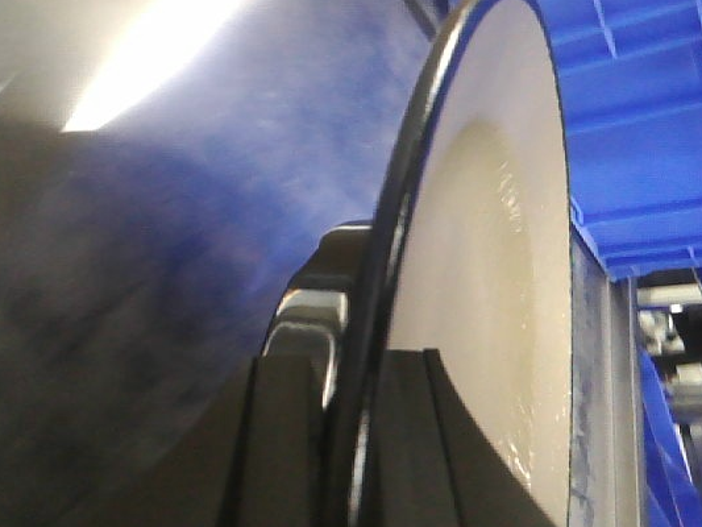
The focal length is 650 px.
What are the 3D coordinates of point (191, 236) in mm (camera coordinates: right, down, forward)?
(-56, -9, 228)

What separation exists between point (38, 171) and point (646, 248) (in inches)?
21.53

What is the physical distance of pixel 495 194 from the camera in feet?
0.649

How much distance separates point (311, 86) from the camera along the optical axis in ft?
0.982

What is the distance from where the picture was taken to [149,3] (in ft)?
0.747

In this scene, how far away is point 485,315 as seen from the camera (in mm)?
210

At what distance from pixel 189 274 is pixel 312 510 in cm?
16.0

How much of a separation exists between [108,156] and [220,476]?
0.505 feet

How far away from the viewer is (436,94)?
109 millimetres

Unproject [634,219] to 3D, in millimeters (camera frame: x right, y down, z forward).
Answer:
(237, -37, 554)

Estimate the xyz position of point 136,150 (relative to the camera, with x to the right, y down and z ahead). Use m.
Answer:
(-0.071, -0.037, 0.214)

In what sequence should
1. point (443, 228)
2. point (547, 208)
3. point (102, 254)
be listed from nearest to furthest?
point (443, 228), point (102, 254), point (547, 208)

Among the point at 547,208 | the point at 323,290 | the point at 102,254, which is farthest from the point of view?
the point at 547,208

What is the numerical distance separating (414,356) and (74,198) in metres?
0.134

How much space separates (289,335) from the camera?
11.3cm

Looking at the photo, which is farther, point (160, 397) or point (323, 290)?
point (160, 397)

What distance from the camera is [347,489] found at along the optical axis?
3.25 inches

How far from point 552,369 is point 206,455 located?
0.639 feet

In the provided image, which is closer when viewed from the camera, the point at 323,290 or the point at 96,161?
the point at 323,290

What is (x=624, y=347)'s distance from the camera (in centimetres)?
67.2

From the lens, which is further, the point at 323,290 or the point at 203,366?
the point at 203,366

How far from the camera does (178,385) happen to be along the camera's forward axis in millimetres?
217

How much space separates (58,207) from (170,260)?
1.66 inches
